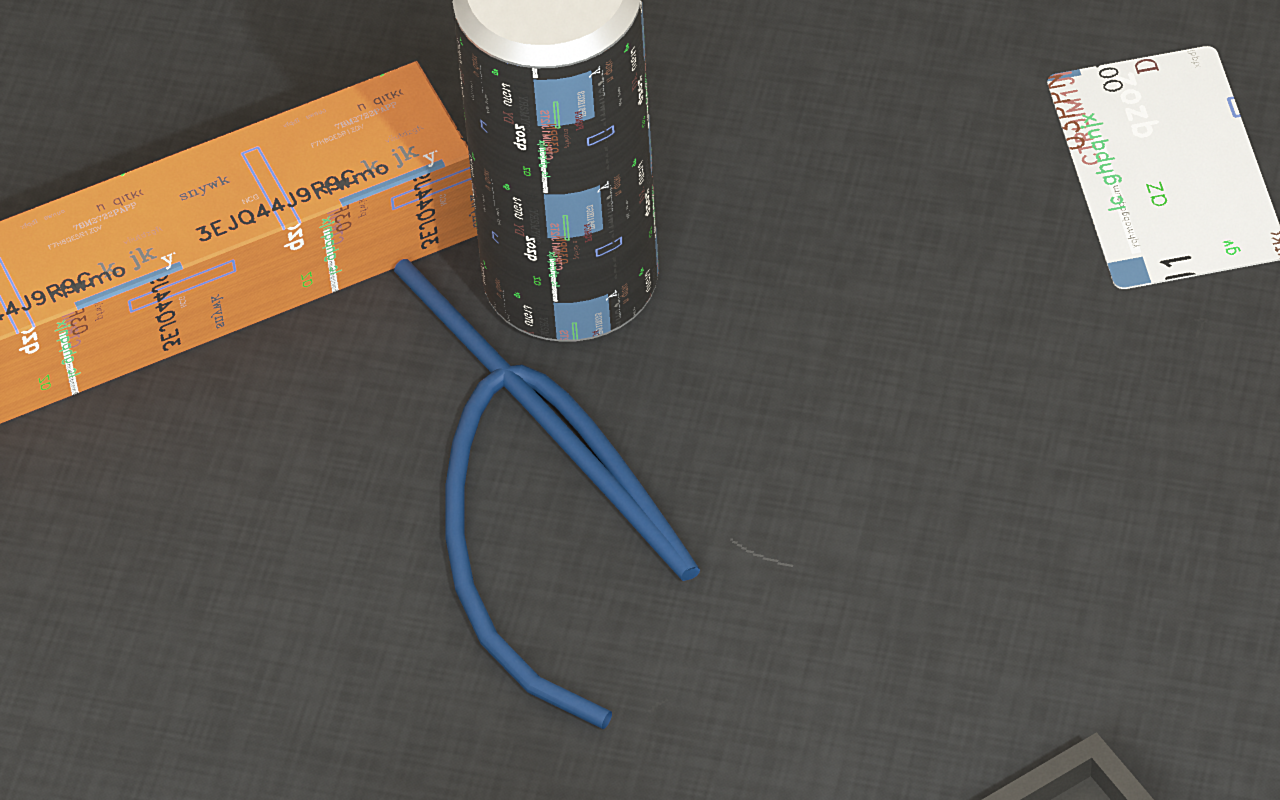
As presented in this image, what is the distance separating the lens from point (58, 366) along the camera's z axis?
1.49m

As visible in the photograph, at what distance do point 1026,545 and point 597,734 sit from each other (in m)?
0.14

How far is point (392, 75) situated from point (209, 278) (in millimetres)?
87

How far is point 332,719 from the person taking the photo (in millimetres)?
1429

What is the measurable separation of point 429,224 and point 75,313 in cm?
11.4

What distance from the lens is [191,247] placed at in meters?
1.48

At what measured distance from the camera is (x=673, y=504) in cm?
146.9

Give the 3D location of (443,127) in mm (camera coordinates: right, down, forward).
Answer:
(-59, -81, 1507)

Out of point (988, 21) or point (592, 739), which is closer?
point (592, 739)

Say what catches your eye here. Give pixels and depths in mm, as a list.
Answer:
- card (1166,167): 1535 mm

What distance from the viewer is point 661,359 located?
1.50 m

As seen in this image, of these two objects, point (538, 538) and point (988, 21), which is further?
point (988, 21)

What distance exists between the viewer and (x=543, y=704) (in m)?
1.43

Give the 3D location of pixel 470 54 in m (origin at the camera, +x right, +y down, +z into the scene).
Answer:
(-0.047, -0.097, 1.413)

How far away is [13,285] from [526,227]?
6.00 inches

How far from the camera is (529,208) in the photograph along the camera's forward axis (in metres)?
1.45

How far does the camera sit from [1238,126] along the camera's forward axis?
5.065 feet
